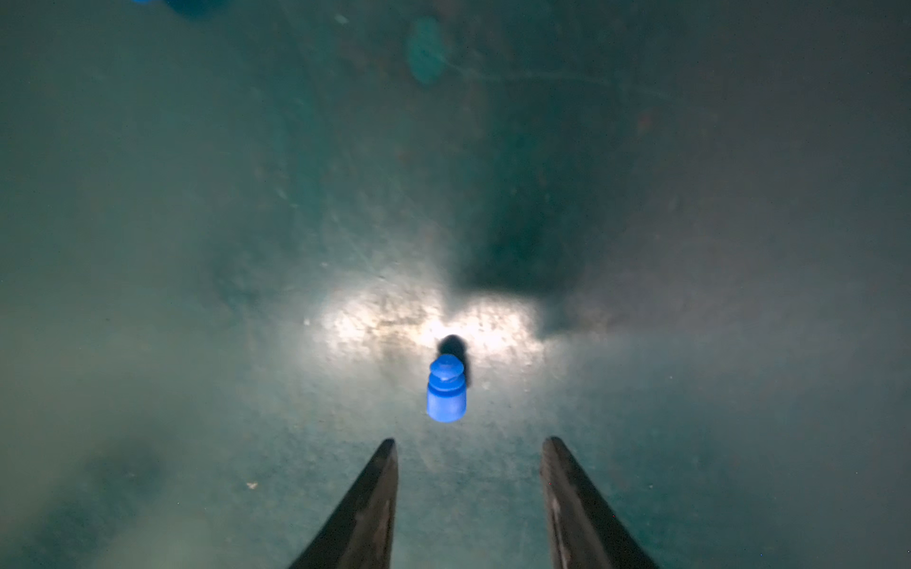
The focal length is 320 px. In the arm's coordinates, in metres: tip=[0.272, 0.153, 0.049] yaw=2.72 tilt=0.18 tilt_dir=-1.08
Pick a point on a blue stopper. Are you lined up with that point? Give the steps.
Blue stopper: at (447, 401)
Where the gripper would land: (481, 378)
Error right in the picture: about -0.012 m
Error up in the picture: about -0.004 m
Picture right, in the arm's axes = (cos(yaw), sin(yaw)) = (cos(2.72), sin(2.72)) = (-0.912, 0.409)
Picture up, in the arm's axes = (-sin(yaw), cos(yaw)) = (-0.409, -0.912)
Move = error right * picture right + error up * picture up = -0.012 * (-0.912, 0.409) + (-0.004) * (-0.409, -0.912) = (0.013, -0.001) m
Target = tip + move = (0.272, 0.153) + (0.013, -0.001) = (0.285, 0.152) m
Length of the move = sqrt(0.013^2 + (-0.001)^2) = 0.013 m
Lined up (within 0.02 m)? 0.013 < 0.02, so yes
